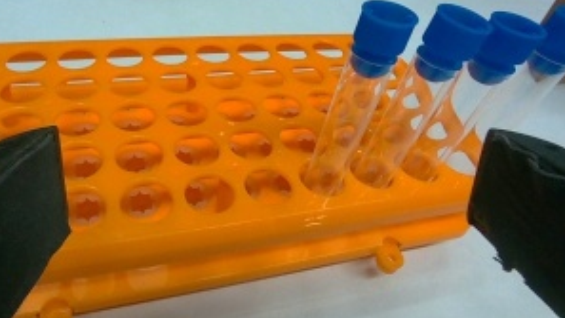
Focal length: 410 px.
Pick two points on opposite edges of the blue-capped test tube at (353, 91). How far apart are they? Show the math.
Actual span ≈ 7.2 cm
Endpoints: (310, 187), (394, 3)
Apparent span = √((394 − 310)² + (187 − 3)²) = 202 px
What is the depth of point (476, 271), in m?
0.196
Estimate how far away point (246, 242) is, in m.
0.146
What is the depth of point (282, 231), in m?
0.148
